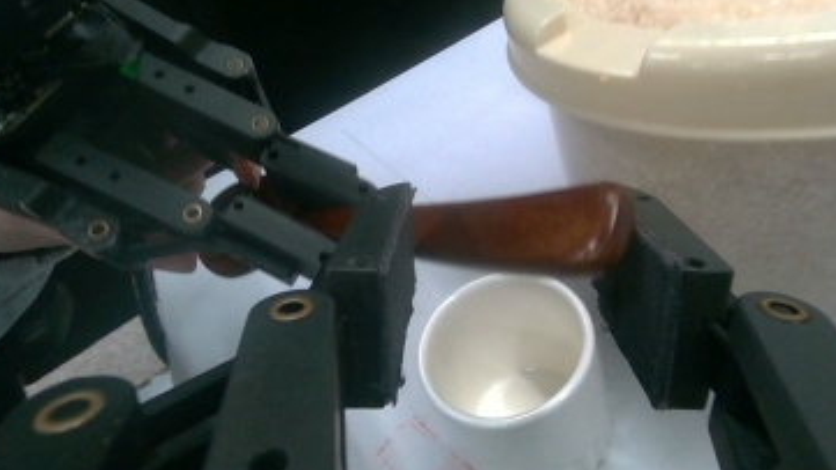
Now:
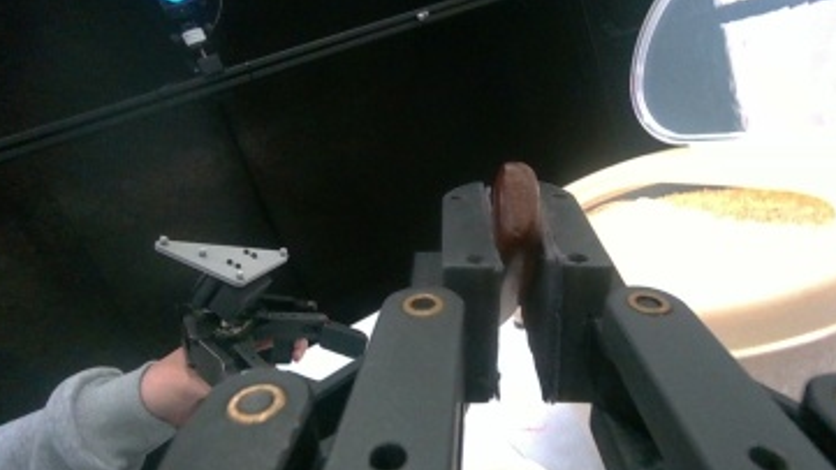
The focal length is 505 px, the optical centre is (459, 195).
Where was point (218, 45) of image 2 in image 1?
out of view
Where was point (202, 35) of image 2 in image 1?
out of view
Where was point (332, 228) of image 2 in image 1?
[269, 33]
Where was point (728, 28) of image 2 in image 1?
out of view
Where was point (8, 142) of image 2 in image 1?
out of view
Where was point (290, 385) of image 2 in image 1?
on the gripper
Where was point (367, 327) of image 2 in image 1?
[319, 135]
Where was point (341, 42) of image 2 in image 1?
out of view
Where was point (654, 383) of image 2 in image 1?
on the gripper
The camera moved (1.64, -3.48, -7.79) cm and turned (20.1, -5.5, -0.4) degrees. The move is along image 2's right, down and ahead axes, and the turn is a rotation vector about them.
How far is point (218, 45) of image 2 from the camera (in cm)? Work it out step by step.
Same point in image 1: out of view, so can't triangulate
Estimated depth ≈ 110.3 cm
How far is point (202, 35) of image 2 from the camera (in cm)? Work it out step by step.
Same point in image 1: out of view, so can't triangulate
Estimated depth ≈ 106.6 cm
